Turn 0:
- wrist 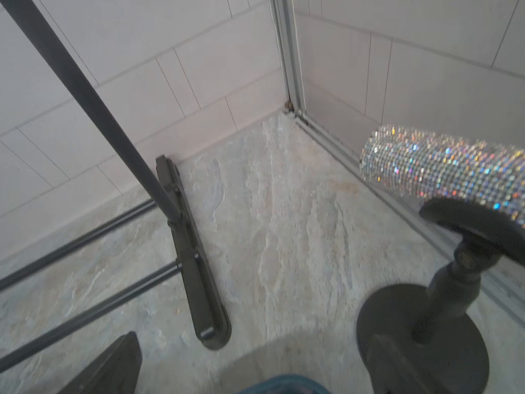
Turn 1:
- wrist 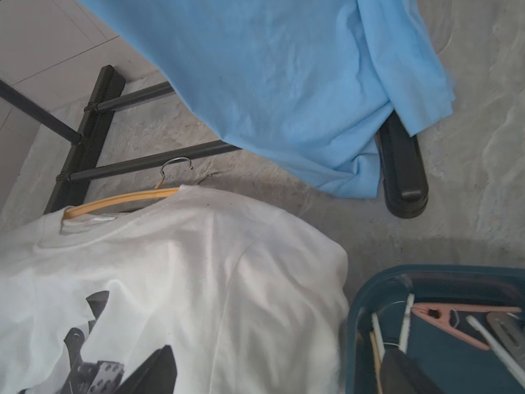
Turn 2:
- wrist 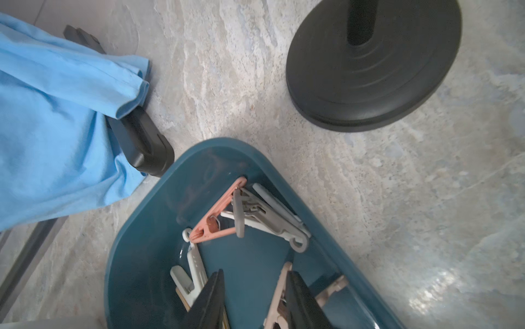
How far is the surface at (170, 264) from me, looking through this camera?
18.2 centimeters
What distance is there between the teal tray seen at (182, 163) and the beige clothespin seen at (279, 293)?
11.1 centimeters
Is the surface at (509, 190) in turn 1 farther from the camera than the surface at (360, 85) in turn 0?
no
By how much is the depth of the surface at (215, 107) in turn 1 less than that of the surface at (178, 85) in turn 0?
28.3 centimeters
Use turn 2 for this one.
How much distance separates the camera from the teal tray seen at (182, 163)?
12.7 centimeters
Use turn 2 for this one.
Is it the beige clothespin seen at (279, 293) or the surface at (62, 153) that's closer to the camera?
the beige clothespin seen at (279, 293)
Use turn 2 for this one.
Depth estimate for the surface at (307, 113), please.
14.9 centimeters
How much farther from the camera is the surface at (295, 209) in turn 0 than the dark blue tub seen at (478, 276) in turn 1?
23.3 centimeters
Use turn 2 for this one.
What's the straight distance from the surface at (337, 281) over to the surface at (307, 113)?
11.6 centimeters
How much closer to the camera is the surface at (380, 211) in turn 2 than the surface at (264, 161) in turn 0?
37.8 centimeters
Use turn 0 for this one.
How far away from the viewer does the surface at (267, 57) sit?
55.1 centimeters
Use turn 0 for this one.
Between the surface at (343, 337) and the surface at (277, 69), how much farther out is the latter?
28.9 centimeters
